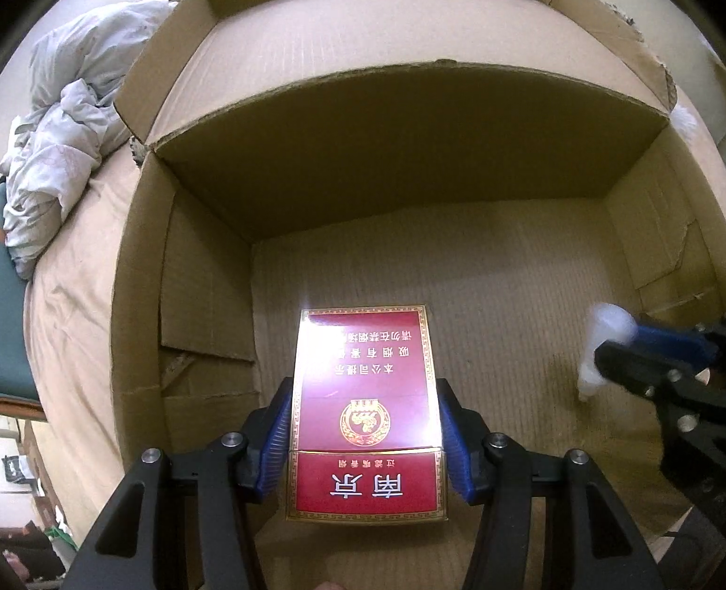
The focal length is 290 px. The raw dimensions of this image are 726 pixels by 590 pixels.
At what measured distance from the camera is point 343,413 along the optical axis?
3.67 inches

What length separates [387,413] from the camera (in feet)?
0.304

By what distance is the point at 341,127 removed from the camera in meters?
0.112

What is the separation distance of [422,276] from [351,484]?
0.408 feet

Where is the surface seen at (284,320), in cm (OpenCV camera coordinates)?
(-4.9, 1.6, 17.5)

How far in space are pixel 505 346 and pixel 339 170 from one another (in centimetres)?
13.8

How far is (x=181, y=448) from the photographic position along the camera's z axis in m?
0.094

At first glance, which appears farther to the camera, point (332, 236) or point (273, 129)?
point (332, 236)

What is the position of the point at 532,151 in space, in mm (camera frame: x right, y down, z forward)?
(96, -82, 128)

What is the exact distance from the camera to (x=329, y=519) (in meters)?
0.072

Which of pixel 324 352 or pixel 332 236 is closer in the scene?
pixel 324 352

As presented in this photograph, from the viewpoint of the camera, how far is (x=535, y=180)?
15.3 centimetres

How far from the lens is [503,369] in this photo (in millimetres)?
155

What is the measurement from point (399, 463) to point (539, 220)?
0.178m

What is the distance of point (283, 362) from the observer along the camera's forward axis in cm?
17.0

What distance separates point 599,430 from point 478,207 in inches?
7.07

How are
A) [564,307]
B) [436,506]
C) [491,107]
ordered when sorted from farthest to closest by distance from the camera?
1. [564,307]
2. [491,107]
3. [436,506]

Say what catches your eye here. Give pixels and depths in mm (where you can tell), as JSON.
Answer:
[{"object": "red cigarette pack", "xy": [366, 402], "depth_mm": 95}, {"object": "crumpled pale cloth", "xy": [67, 129]}, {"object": "teal chair", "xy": [6, 317]}, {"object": "open cardboard box", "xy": [415, 143], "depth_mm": 125}, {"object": "beige sheet", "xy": [72, 279]}]
